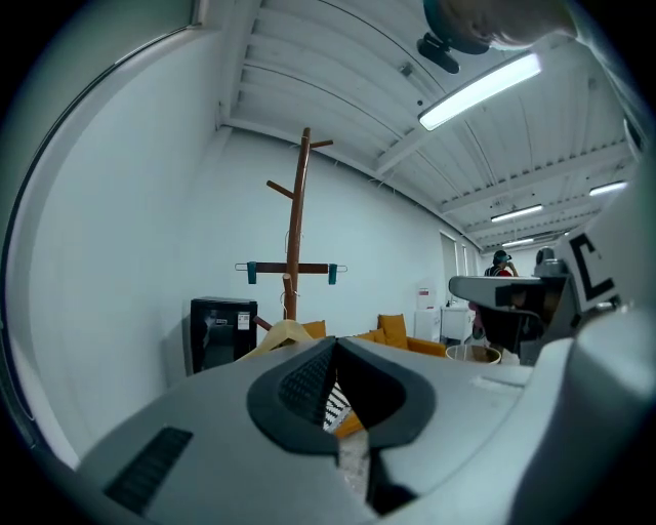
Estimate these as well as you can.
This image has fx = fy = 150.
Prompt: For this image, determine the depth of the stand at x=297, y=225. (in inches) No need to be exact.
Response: That's 16 inches.

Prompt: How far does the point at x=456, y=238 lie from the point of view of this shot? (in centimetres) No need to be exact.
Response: Close to 372 centimetres.

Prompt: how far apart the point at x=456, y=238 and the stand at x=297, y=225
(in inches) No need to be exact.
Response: Approximately 199 inches.

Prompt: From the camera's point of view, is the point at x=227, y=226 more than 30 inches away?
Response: Yes

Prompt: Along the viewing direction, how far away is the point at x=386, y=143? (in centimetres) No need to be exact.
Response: About 164 centimetres.

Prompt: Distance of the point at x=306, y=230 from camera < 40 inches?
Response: No

